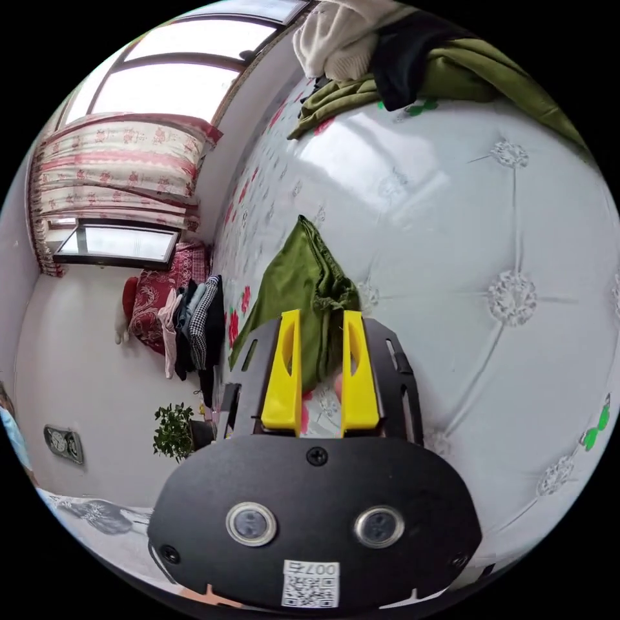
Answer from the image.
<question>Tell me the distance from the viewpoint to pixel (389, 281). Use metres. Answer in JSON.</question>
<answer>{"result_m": 0.148}</answer>
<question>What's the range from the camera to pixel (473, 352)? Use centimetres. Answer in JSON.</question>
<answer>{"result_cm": 9.0}</answer>
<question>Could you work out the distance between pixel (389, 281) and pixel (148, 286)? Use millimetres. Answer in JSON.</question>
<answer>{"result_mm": 1771}</answer>
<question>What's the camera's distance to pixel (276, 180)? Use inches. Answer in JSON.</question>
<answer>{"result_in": 16.6}</answer>
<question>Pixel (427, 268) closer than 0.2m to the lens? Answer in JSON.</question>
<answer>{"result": true}</answer>
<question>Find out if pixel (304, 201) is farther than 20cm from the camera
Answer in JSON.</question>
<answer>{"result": true}</answer>
